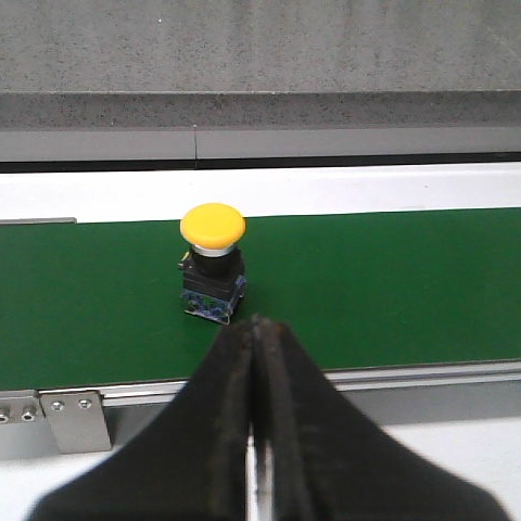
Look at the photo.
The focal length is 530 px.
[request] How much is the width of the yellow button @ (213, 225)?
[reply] 3.8cm
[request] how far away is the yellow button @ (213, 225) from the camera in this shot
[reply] 31.7cm
